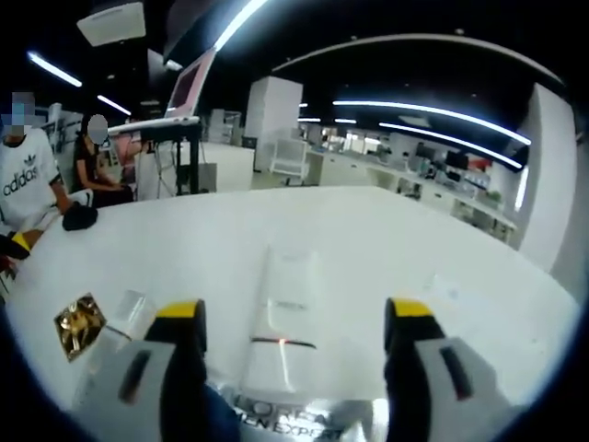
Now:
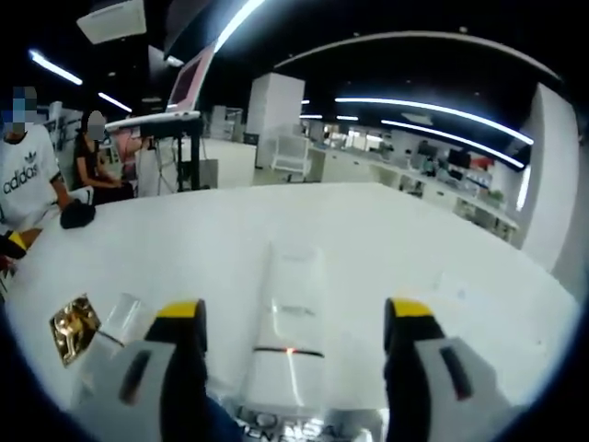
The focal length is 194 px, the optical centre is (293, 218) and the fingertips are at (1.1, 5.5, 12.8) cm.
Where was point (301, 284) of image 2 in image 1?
[297, 282]
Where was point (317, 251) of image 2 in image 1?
[312, 253]
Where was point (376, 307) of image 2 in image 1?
[370, 304]
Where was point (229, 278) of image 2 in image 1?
[228, 279]
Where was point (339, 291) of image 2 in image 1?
[333, 289]
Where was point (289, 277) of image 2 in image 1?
[286, 276]
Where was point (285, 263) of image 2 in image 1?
[283, 264]
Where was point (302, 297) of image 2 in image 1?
[297, 294]
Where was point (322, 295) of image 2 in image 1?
[316, 292]
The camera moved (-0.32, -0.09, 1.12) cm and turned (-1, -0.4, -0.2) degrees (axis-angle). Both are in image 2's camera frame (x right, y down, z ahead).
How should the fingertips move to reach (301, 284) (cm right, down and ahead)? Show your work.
Same point in image 1: (297, 282)
Lens distortion: small
With the camera's turn undone = (297, 282) rotated by (1, 0.4, 0.2) degrees = (298, 278)
Disparity in y = 278 − 284 = -6 px, too small to triangulate
Depth by eye ≈ 15.2 cm
Right of the camera ≈ 0.7 cm
Down from the camera ≈ 5.4 cm
From the fingertips = (right, down, depth) − fingertips = (0.7, 5.4, 15.2) − (1.1, 5.5, 12.8) = (-0.4, -0.1, 2.4) cm
Between the fingers? no
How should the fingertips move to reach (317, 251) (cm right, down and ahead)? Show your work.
Same point in image 1: (312, 253)
Lens distortion: small
With the camera's turn undone = (312, 253) rotated by (1, 0.4, 0.2) degrees = (313, 250)
Disparity in x = 313 − 317 = -4 px, too small to triangulate
Depth by eye ≈ 22.4 cm
Right of the camera ≈ 2.8 cm
Down from the camera ≈ 4.0 cm
From the fingertips = (right, down, depth) − fingertips = (2.8, 4.0, 22.4) − (1.1, 5.5, 12.8) = (1.7, -1.5, 9.6) cm
Between the fingers? no
